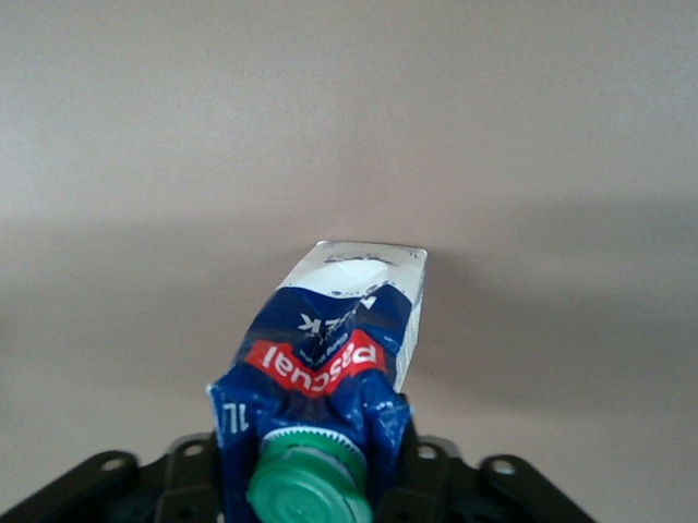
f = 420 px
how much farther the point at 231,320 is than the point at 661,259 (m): 0.073
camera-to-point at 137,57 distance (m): 0.286
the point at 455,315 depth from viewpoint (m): 0.289
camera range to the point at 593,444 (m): 0.292
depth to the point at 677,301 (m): 0.258
